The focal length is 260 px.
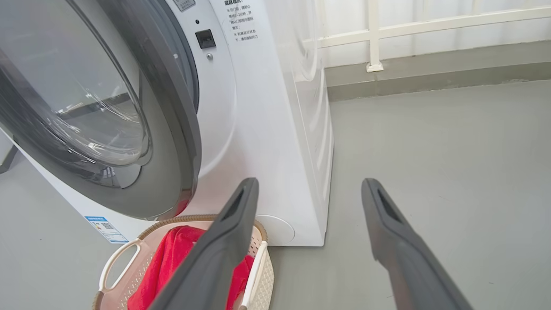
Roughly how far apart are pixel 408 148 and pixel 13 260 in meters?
1.268

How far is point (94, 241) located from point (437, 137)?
108.4cm

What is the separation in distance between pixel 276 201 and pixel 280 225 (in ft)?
0.229

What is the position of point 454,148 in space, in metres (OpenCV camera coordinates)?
(0.523, -0.019, 0.718)

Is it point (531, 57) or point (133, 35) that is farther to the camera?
point (531, 57)

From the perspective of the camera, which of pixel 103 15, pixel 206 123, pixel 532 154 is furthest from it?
pixel 532 154

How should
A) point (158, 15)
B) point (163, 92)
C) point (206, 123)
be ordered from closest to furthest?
point (163, 92)
point (158, 15)
point (206, 123)

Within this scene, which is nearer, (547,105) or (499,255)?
(499,255)

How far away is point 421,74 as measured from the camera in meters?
1.001

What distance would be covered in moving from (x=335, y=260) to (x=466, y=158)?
46.4 centimetres

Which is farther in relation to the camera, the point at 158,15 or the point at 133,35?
the point at 158,15

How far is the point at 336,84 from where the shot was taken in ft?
3.605

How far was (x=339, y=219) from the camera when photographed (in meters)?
0.636

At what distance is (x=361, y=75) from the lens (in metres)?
1.099

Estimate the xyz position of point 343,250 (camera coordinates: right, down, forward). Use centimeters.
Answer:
(14.9, 20.6, 56.7)

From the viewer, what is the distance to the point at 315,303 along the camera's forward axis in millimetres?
496

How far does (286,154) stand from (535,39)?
4.439ft

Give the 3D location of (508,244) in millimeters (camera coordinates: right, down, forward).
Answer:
(454, 178, 470)

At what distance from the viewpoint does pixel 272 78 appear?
13.71 inches

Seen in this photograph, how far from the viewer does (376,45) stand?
41.58 inches

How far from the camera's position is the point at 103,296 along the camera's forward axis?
482 mm

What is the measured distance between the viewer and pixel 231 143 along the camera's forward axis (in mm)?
435

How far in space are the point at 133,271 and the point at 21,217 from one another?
85.0cm
